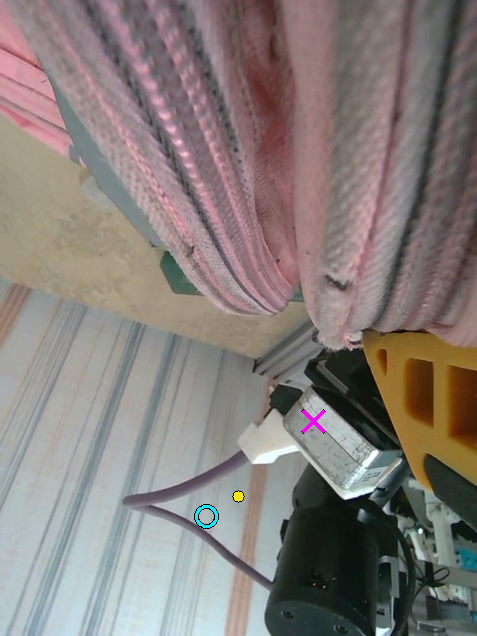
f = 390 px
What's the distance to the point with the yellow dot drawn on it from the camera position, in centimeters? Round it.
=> About 72 centimeters.
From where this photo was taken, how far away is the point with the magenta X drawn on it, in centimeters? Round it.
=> Depth: 17 centimeters.
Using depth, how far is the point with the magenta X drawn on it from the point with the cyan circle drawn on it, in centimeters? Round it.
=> Just about 60 centimeters.
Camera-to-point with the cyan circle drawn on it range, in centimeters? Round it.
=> I'd estimate 68 centimeters.
